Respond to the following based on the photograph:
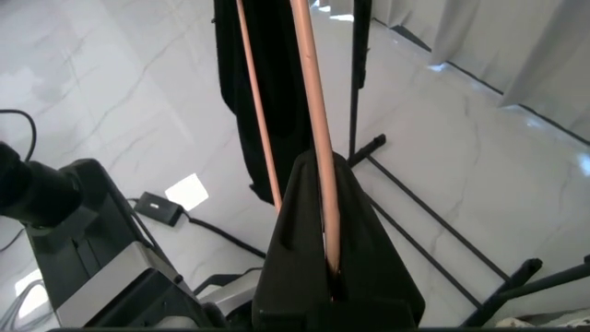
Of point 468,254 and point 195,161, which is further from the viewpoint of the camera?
point 195,161

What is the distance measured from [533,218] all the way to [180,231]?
1.40 meters

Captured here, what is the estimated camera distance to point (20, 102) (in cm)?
184.3

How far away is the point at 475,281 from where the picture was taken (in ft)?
3.37

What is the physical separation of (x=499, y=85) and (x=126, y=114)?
6.335 feet

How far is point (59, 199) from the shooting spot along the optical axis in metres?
0.45

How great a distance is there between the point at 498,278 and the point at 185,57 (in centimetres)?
194.1

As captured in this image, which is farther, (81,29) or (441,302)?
(81,29)

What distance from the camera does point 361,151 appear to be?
1.32 m

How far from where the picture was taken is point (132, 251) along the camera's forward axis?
0.42 meters

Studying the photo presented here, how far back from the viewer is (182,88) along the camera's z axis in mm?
1720

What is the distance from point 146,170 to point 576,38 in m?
1.83

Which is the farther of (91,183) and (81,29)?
(81,29)

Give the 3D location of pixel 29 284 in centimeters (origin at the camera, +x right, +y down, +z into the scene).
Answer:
(-109.6, 49.0, 121.9)

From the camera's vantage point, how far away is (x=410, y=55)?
163.2 centimetres

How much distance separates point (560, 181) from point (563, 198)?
0.08 metres

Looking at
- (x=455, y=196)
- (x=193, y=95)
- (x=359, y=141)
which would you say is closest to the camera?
(x=455, y=196)

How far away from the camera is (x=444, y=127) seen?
1.37 meters

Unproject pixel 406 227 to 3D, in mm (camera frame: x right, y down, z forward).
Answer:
(439, 238, 1160)

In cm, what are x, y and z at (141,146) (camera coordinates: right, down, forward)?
(-78.1, -10.4, 152.9)

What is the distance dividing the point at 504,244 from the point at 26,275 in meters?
1.92

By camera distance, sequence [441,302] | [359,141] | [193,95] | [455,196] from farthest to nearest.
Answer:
[193,95] > [359,141] > [455,196] > [441,302]

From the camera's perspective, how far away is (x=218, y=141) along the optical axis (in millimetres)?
1491
